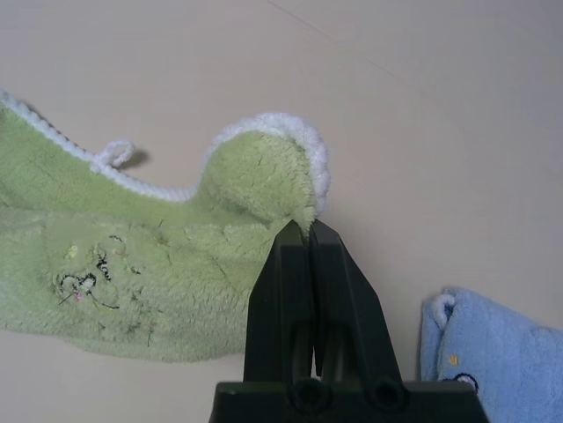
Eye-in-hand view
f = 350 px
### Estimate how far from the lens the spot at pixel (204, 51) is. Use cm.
roughly 32.3 centimeters

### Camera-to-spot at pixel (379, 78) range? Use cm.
roughly 34.3 centimeters

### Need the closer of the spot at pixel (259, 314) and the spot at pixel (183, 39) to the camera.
the spot at pixel (259, 314)

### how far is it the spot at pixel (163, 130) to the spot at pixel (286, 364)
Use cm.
roughly 25.7 centimeters

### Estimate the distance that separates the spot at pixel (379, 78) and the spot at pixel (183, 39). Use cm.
roughly 19.3 centimeters

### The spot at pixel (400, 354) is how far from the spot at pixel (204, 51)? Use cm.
roughly 30.5 centimeters

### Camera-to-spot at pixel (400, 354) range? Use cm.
roughly 24.2 centimeters

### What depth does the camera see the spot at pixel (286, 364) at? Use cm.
roughly 7.2 centimeters

